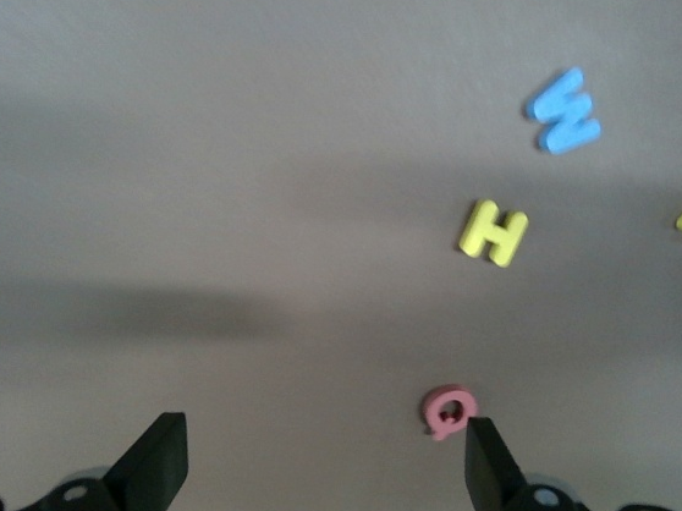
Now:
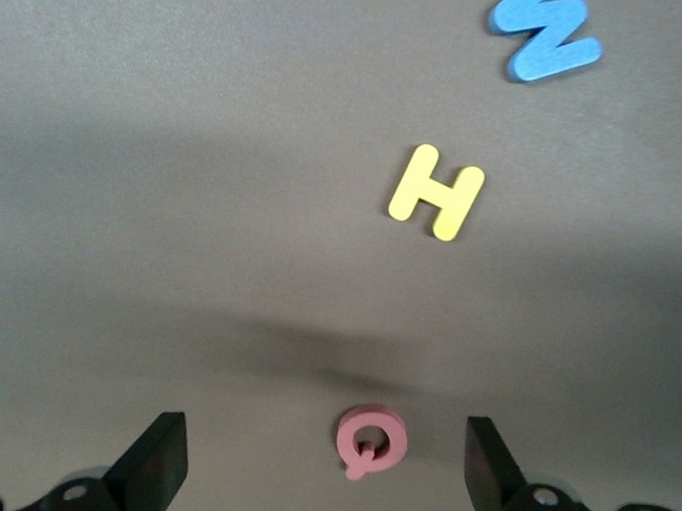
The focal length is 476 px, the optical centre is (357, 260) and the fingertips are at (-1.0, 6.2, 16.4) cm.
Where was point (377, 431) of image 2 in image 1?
[454, 402]
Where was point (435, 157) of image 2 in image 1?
[494, 209]
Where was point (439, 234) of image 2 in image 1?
[497, 262]
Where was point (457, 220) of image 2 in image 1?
[510, 252]
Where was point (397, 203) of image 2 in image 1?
[466, 241]
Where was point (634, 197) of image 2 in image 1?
[623, 225]
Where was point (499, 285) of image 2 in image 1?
[541, 296]
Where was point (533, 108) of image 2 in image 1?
[557, 170]
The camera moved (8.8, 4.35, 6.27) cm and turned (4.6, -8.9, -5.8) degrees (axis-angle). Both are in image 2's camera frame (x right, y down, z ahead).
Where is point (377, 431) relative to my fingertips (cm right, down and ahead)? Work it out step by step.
Same point in image 1: (454, 402)
Lens distortion: small
Without the rotation = (454, 402) rotated by (-4.6, 8.9, 5.8) degrees = (520, 466)
Parallax in x = 520 - 377 = 143 px
Pixels from centre = 520 - 357 = 163 px
Depth = (focal length · move right - pixels from centre · move ahead) / parallax = (476 · 8.8 - 163 · 6.27) / 143 = (4188.8 - 1022.01) / 143 = 3166.79 / 143 = 22.1 cm
Right of the camera = (x - centre x) · depth / focal length = (377 - 357) · 22.1 / 476 = 0.9 cm
Down from the camera = (y - centre y) · depth / focal length = (431 - 260) · 22.1 / 476 = 7.9 cm
From the fingertips = (right, down, depth) - fingertips = (0.9, 7.9, 22.1) - (-1.0, 6.2, 16.4) = (1.9, 1.7, 5.7) cm
Is that point where the fingertips would close? no
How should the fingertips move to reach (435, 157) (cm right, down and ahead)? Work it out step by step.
Same point in image 1: (494, 209)
Lens distortion: small
Without the rotation = (494, 209) rotated by (-4.6, 8.9, 5.8) degrees = (580, 264)
Parallax in x = 580 - 435 = 145 px
Pixels from centre = 580 - 357 = 223 px
Depth = (focal length · move right - pixels from centre · move ahead) / parallax = (476 · 8.8 - 223 · 6.27) / 145 = (4188.8 - 1398.21) / 145 = 2790.59 / 145 = 19.2 cm
Right of the camera = (x - centre x) · depth / focal length = (435 - 357) · 19.2 / 476 = 3.1 cm
Down from the camera = (y - centre y) · depth / focal length = (157 - 260) · 19.2 / 476 = -4.2 cm
From the fingertips = (right, down, depth) - fingertips = (3.1, -4.2, 19.2) - (-1.0, 6.2, 16.4) = (4.1, -10.4, 2.8) cm
Is that point where the fingertips would close? no
